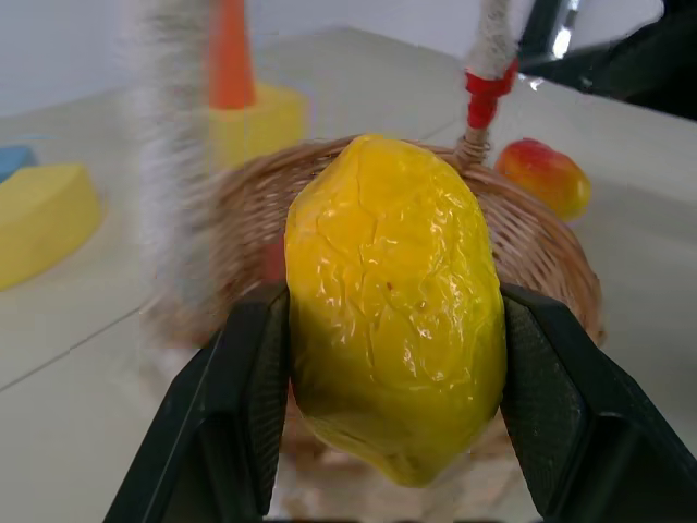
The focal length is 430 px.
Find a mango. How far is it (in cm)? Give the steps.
Pixel: (543, 175)
Edge pixels: (507, 145), (586, 204)
Apparent span = sqrt((586 - 507)^2 + (204 - 145)^2) = 99 px
Real span: about 8.7 cm
Depth = focal length * real span / apparent span = 430 * 8.7 / 99 = 37.8 cm
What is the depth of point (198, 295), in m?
0.099
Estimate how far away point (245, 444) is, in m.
0.064
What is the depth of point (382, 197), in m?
0.086
